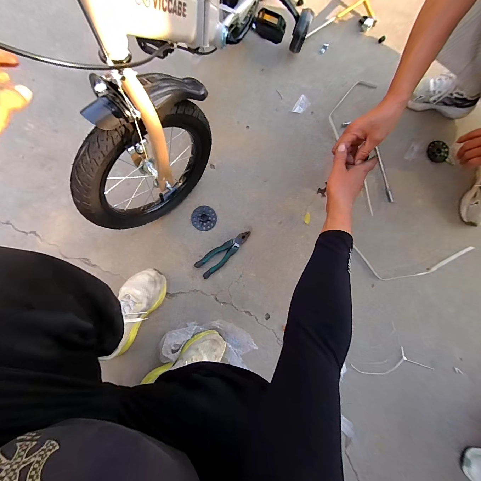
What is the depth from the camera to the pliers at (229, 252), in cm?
66.5
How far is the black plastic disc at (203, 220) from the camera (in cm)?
67.0
